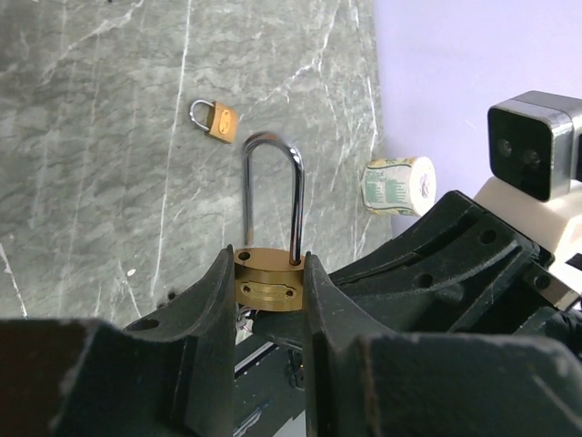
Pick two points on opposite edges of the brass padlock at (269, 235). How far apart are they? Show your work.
Actual size ≈ 7.3 cm
Edge pixels: (269, 132), (269, 310)
Size in pixels = 310 − 132 = 178 px
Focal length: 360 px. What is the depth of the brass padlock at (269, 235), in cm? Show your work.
Distance = focal length × actual size ÷ size in pixels = 360 × 7.3 ÷ 178 = 14.8 cm
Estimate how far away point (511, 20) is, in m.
0.532
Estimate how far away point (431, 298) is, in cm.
15.7
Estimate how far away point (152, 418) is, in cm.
5.4
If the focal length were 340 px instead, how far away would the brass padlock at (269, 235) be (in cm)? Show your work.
Distance = focal length × actual size ÷ size in pixels = 340 × 7.3 ÷ 178 = 13.9 cm
